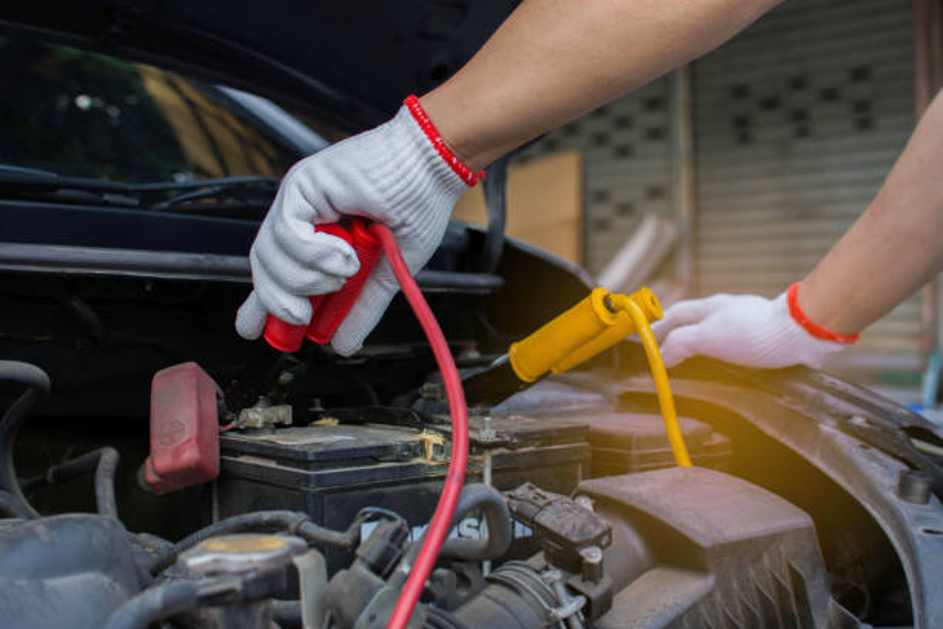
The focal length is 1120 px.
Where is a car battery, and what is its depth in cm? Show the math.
Location: (389, 464)
Edges: (219, 477), (589, 449)
Span in pixels = √((589 - 219)² + (477 - 449)²) = 371 px
Actual span ≈ 23.3 cm
Distance = focal length · actual span / span in pixels = 1120 · 23.3 / 371 = 70.3 cm
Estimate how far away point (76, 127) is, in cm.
95.5
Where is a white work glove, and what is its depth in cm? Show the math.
Location: (332, 195)
Edges: (245, 336), (430, 142)
Span in pixels = √((430 - 245)² + (336 - 142)²) = 268 px
Actual span ≈ 16.8 cm
Distance = focal length · actual span / span in pixels = 1120 · 16.8 / 268 = 70.2 cm
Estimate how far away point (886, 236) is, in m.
0.927
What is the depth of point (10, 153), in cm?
88.1
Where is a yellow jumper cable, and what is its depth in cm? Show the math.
Location: (580, 349)
Edges: (464, 380), (657, 347)
Span in pixels = √((657 - 464)² + (380 - 347)²) = 196 px
Actual span ≈ 13.9 cm
Distance = focal length · actual span / span in pixels = 1120 · 13.9 / 196 = 79.4 cm
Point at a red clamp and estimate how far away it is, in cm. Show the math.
Location: (332, 301)
Edges: (287, 350), (372, 235)
Span in pixels = √((372 - 287)² + (350 - 235)²) = 143 px
Actual span ≈ 9.5 cm
Distance = focal length · actual span / span in pixels = 1120 · 9.5 / 143 = 74.4 cm
